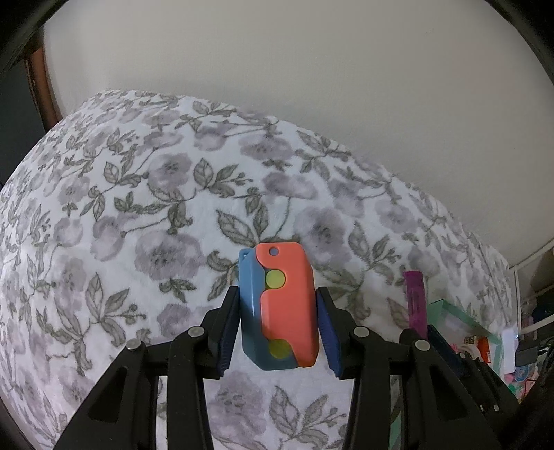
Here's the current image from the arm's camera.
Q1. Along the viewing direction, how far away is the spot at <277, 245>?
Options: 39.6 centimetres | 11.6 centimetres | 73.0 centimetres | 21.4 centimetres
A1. 11.6 centimetres

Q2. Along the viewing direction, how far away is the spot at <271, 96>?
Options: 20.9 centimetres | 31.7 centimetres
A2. 31.7 centimetres

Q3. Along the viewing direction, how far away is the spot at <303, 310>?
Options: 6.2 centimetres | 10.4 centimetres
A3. 10.4 centimetres

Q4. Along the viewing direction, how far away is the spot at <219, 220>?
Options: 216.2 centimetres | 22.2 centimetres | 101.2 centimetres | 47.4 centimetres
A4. 22.2 centimetres

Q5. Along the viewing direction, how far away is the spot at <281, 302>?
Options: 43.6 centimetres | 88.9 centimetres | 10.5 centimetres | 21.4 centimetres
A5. 10.5 centimetres

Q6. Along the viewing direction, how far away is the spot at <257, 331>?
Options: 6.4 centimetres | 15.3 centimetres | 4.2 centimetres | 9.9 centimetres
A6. 9.9 centimetres

